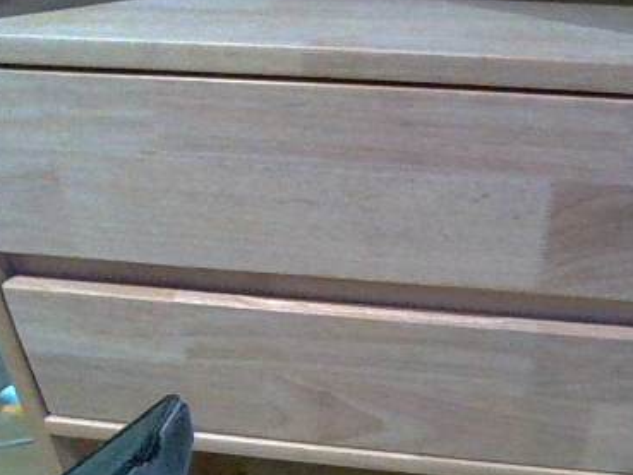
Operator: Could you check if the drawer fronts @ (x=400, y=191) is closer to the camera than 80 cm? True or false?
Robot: True
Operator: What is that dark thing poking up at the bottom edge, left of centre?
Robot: It looks like one of the gripper's own dark fingers.
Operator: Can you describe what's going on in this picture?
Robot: This is a close view of a light wooden piece of furniture with two wide, plain drawers, one above the other. A dark gripper finger reaches in from the bottom left, and a bit of something light blue and yellow shows at the left edge.
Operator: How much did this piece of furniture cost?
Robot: The photo can't show its price.
